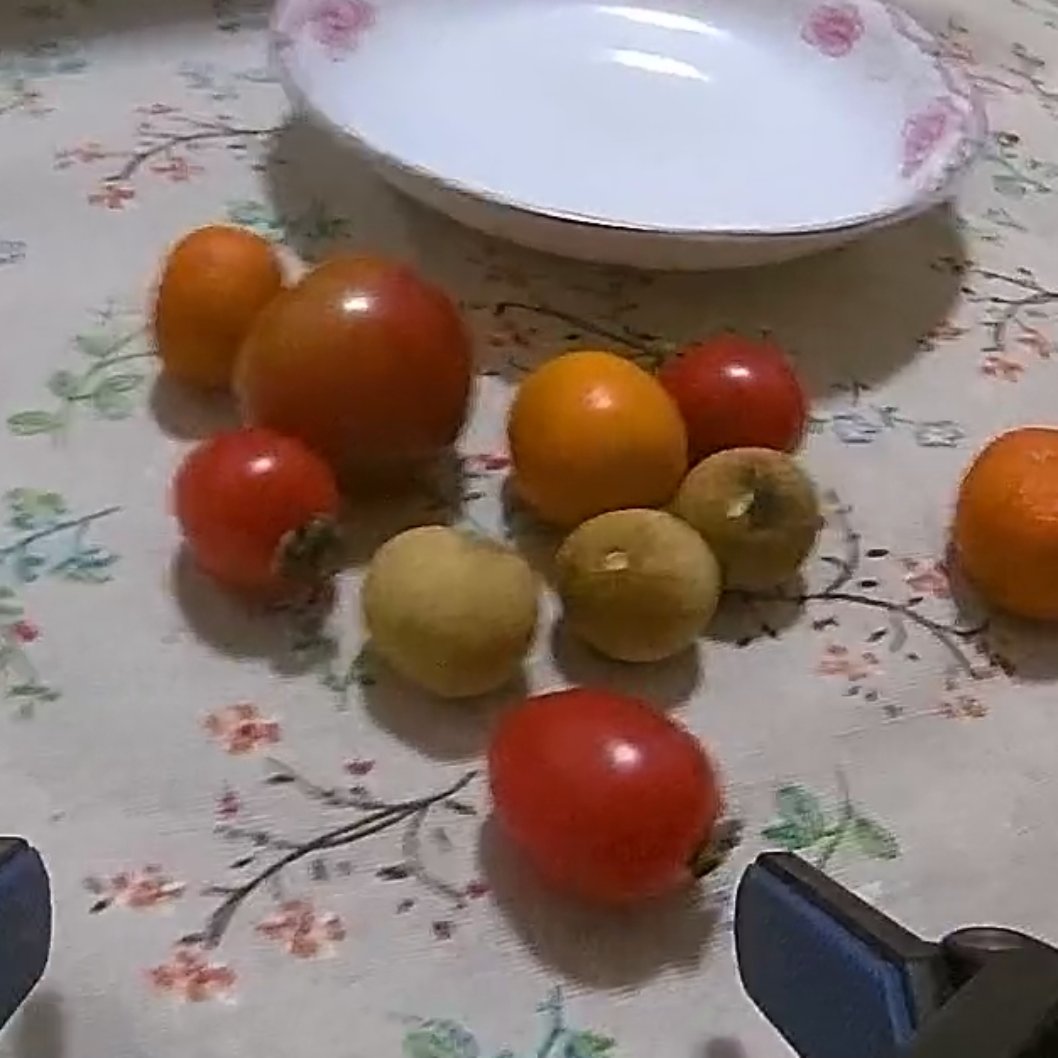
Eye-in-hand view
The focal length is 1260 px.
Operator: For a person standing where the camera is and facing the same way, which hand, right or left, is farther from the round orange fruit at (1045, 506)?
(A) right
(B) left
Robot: B
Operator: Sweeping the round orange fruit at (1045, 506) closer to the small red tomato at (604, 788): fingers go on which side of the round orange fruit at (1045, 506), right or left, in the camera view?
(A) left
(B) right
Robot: B
